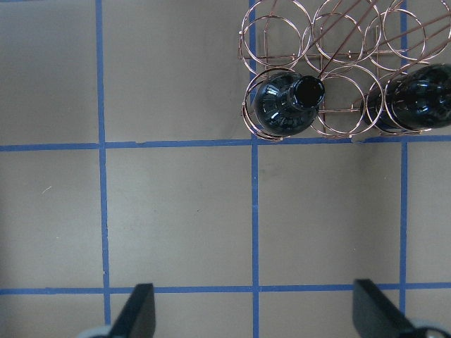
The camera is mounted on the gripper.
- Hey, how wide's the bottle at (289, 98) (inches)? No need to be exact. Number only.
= 3
